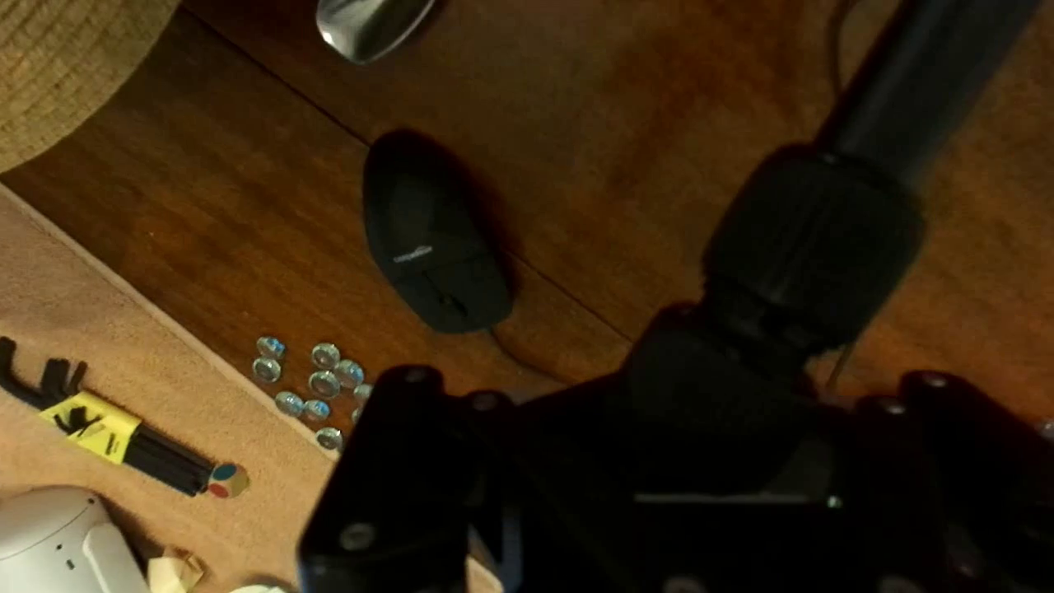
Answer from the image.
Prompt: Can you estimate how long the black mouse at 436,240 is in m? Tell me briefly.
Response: Probably 0.107 metres.

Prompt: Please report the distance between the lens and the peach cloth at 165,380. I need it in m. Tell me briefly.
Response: 0.422 metres.

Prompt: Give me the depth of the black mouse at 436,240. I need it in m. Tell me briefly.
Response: It's roughly 0.277 metres from the lens.

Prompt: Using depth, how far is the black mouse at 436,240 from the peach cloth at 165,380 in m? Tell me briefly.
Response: Roughly 0.270 metres.

